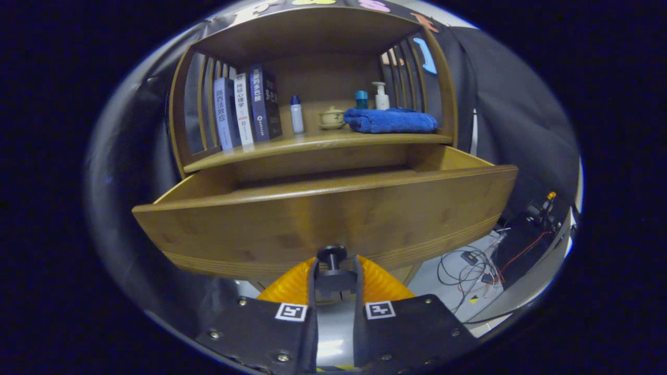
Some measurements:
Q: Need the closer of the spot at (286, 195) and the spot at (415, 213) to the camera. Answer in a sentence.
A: The spot at (286, 195) is in front.
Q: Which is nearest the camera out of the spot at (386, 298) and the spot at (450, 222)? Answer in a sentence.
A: The spot at (386, 298) is nearer the lens.
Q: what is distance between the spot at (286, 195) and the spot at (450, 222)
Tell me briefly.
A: roughly 16.7 centimeters
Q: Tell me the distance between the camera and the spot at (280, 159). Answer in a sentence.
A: The camera is 40.9 centimeters from the spot at (280, 159).
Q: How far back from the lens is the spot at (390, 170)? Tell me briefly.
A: 41.1 centimeters from the camera.
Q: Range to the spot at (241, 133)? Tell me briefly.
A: Roughly 38.8 centimeters.
